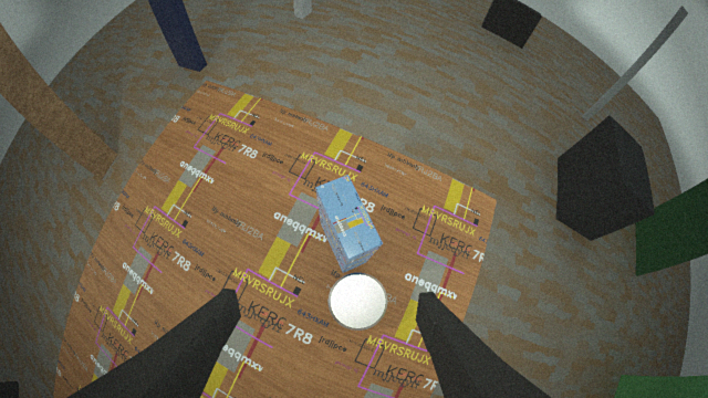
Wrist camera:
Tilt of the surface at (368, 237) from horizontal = 0°
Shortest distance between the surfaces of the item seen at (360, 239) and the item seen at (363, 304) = 0.6 centimeters
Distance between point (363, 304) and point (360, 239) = 13.4 centimeters
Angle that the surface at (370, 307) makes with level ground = 0°
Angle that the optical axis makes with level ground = 68°
